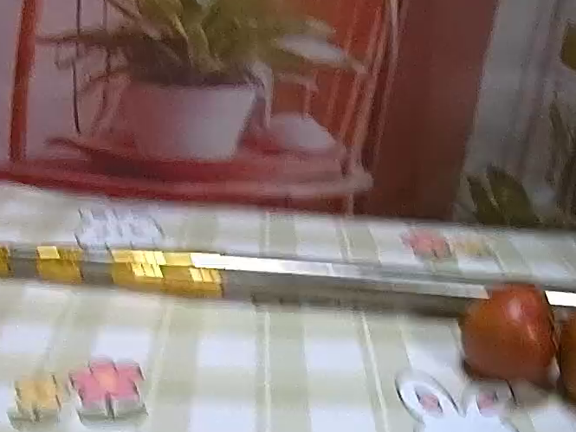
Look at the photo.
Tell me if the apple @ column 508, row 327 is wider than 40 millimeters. yes
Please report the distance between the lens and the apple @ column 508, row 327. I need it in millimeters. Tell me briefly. About 364 millimeters from the camera.
